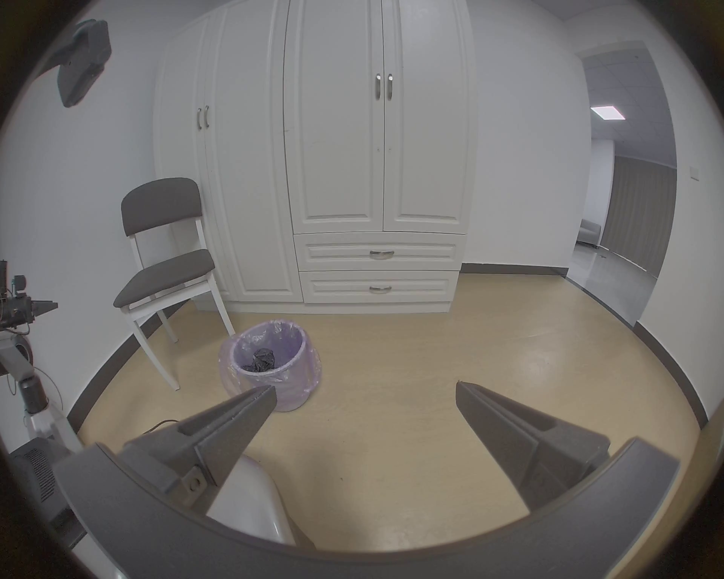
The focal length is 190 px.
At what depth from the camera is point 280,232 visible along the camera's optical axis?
2.701ft

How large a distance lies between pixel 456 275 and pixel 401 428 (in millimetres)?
736

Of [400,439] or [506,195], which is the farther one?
[506,195]

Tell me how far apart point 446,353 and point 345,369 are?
439mm

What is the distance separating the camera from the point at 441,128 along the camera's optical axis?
606mm

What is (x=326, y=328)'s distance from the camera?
946 millimetres

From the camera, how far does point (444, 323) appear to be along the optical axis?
38.01 inches

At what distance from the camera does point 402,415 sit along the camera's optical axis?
55.8cm

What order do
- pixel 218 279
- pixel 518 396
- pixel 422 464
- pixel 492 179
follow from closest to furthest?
pixel 422 464 → pixel 518 396 → pixel 218 279 → pixel 492 179

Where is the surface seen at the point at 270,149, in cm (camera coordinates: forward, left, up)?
(64.7, 37.5, 57.5)

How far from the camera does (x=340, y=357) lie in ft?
2.58

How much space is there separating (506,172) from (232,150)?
5.613 feet

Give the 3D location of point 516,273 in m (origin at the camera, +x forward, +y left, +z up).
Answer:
(1.514, -1.420, 0.152)

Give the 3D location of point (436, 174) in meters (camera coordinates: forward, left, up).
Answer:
(0.702, -0.306, 0.474)

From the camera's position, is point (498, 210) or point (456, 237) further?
point (498, 210)

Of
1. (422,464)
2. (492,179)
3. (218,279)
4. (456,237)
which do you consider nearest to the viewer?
(422,464)

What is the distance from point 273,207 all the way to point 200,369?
0.79 metres

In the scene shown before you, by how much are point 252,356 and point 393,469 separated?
0.53 metres

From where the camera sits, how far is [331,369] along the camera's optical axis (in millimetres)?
731

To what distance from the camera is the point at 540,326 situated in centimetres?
88.8

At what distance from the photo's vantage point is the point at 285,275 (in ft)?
3.05

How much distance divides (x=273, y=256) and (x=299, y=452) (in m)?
0.80
